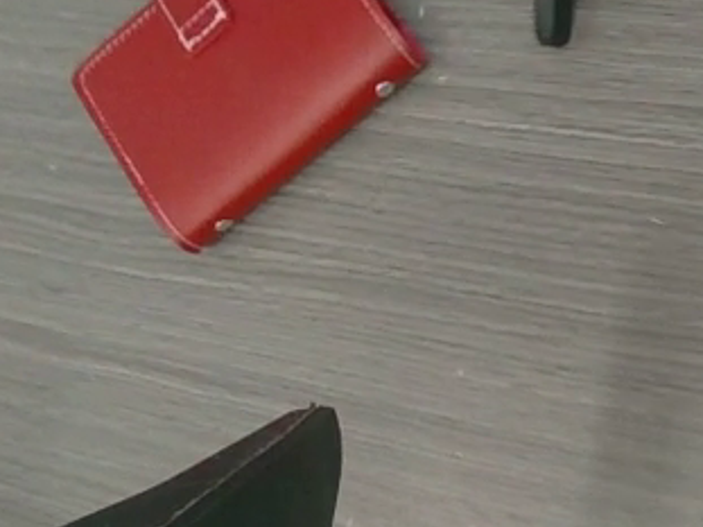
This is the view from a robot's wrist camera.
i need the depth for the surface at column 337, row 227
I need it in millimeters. 341
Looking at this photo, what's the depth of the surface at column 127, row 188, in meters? 0.388
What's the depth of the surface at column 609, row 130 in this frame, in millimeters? 297
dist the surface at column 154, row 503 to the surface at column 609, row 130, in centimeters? 21.9
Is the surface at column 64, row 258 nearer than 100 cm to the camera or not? yep
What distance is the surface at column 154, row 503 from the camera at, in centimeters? 11.5
